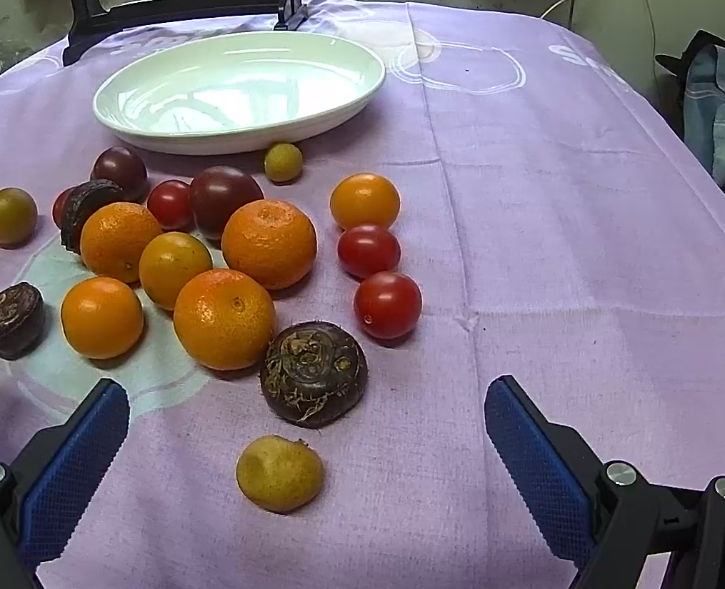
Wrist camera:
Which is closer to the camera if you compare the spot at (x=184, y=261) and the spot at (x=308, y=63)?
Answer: The spot at (x=184, y=261).
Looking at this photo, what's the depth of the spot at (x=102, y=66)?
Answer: 43.2 cm.
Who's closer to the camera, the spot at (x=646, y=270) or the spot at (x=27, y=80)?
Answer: The spot at (x=646, y=270).
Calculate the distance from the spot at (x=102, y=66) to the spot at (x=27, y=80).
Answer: 13.1 cm.
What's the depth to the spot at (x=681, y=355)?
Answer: 18.6 cm.
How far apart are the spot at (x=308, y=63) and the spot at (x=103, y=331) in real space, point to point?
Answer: 34.7 cm.
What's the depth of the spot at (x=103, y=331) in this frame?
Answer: 16.3 cm.
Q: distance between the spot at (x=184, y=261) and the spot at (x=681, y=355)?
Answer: 25.2 cm.
